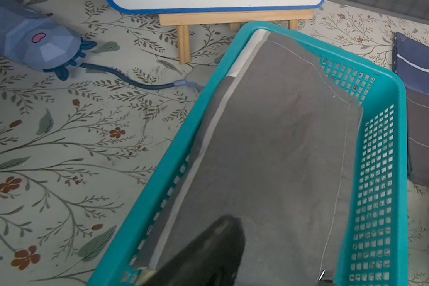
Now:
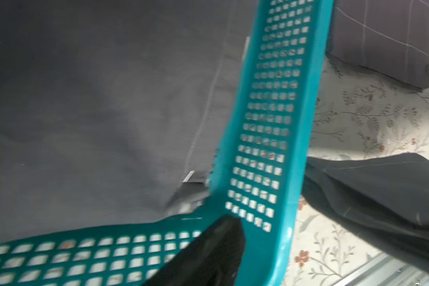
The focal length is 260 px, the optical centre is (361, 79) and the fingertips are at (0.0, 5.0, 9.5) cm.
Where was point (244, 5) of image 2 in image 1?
[350, 143]
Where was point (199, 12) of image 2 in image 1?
[328, 149]
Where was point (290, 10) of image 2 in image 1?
[378, 142]
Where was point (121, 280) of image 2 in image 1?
out of view
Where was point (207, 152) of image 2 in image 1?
[334, 252]
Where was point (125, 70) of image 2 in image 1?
[293, 188]
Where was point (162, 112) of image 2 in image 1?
[309, 217]
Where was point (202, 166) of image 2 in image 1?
[331, 266]
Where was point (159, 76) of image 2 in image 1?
[309, 191]
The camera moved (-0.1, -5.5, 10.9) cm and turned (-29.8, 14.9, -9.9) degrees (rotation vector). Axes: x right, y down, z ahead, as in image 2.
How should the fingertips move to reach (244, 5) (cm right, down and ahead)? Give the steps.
In image 1: (350, 143)
Lens distortion: small
With the camera's turn undone = (350, 143) rotated by (29.8, -14.9, 9.9) degrees = (279, -5)
Shift in x = 279 - 244 = 35 px
Pixels from centre = 279 - 361 = -82 px
Depth = (focal length · move right - pixels from centre · move ahead) / shift = (260 · (-0.1) - (-82) · 10.9) / 35 = (-26 - (-893.8)) / 35 = 867.8 / 35 = 24.8 cm
Right of the camera ≈ -11.2 cm
Down from the camera ≈ -6.6 cm
From the fingertips = (right, down, depth) - fingertips = (-11.2, -6.6, 24.8) - (0.0, 5.0, 9.5) = (-11.2, -11.6, 15.3) cm
Between the fingers? no
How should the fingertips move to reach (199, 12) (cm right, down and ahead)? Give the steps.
In image 1: (328, 149)
Lens distortion: small
With the camera's turn undone = (328, 149) rotated by (29.8, -14.9, 9.9) degrees = (253, -3)
Shift in x = 253 - 199 = 54 px
Pixels from centre = 253 - 361 = -108 px
Depth = (focal length · move right - pixels from centre · move ahead) / shift = (260 · (-0.1) - (-108) · 10.9) / 54 = (-26 - (-1177.2)) / 54 = 1151.2 / 54 = 21.3 cm
Right of the camera ≈ -13.3 cm
Down from the camera ≈ -5.2 cm
From the fingertips = (right, down, depth) - fingertips = (-13.3, -5.2, 21.3) - (0.0, 5.0, 9.5) = (-13.3, -10.2, 11.8) cm
Between the fingers? no
